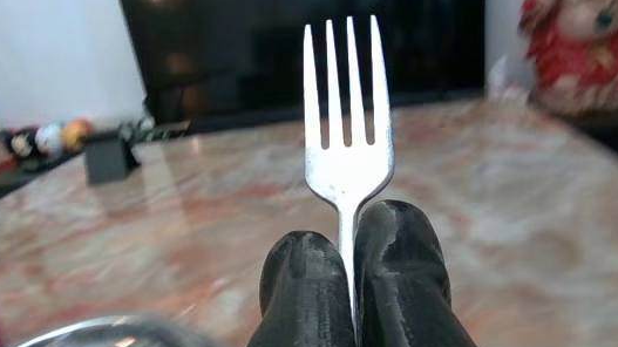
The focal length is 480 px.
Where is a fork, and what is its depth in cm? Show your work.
Pixel: (346, 175)
Endpoints: (306, 181), (390, 179)
Apparent span = √((390 - 306)² + (181 - 179)²) = 84 px
Physical span ≈ 2.1 cm
Depth = focal length · physical span / apparent span = 480 · 2.1 / 84 = 12.0 cm
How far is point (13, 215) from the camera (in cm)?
64.6
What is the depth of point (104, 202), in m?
0.63
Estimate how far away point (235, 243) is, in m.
0.45
